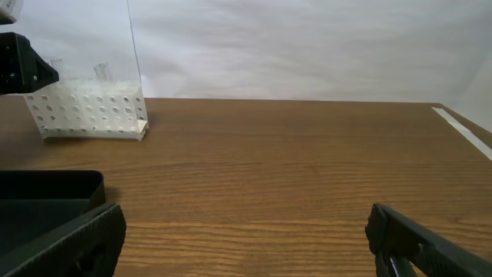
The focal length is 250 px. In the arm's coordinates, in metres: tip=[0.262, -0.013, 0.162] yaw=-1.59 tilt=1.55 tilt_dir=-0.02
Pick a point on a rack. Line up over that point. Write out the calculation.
Rack: at (88, 108)
Going straight down, the gripper lands: below the image
Offset right in the image ≈ -0.268 m
Offset up in the image ≈ 0.321 m
Image right, in the arm's axes = (cos(yaw), sin(yaw)) = (cos(-1.59), sin(-1.59)) = (-0.019, -1.000)
Image up, in the arm's axes = (-sin(yaw), cos(yaw)) = (1.000, -0.019)
Move = offset right × image right + offset up × image up = -0.268 × (-0.019, -1.000) + 0.321 × (1.000, -0.019) = (0.326, 0.262) m
Target = tip + move = (0.262, -0.013) + (0.326, 0.262) = (0.588, 0.249) m
Distance to move = √(0.326² + 0.262²) = 0.418 m
Lined up before moving (within 0.02 m)? 0.418 ≥ 0.02, so no
